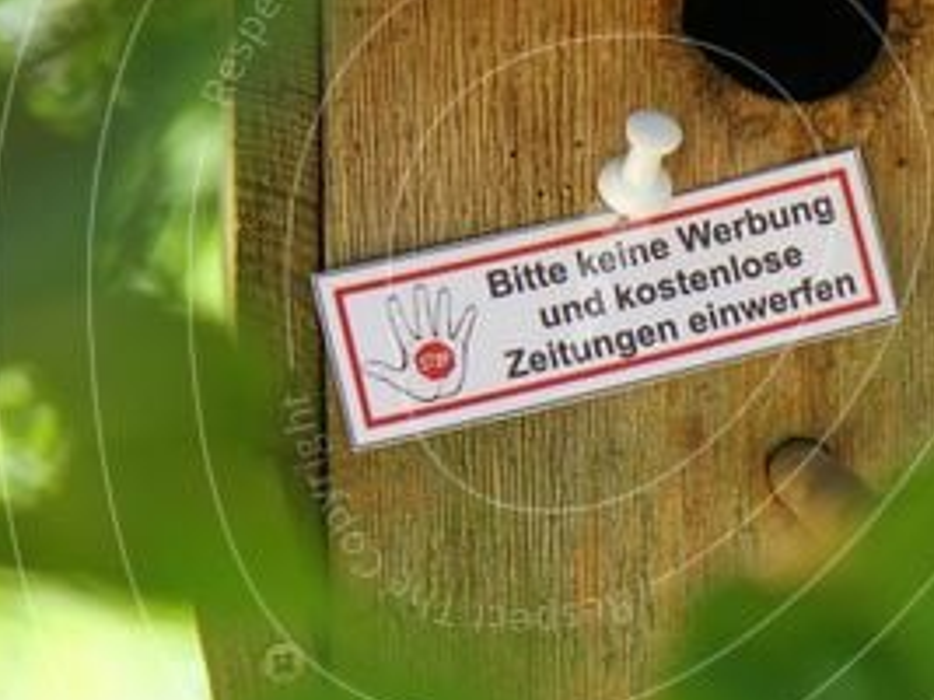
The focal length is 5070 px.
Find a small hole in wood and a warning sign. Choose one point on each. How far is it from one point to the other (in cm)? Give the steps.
Small hole in wood: at (788, 12), depth ≈ 84.6 cm
Warning sign: at (603, 299), depth ≈ 79.3 cm
Offset in the image plane ≈ 5.7 cm
Depth offset = 84.6 − 79.3 = 5.3 cm
Distance = √(offset in the image plane² + depth offset²) = √(5.7² + 5.3²) = 7.8 cm
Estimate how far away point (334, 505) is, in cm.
79.7
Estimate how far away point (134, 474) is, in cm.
81.9
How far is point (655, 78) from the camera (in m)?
0.79
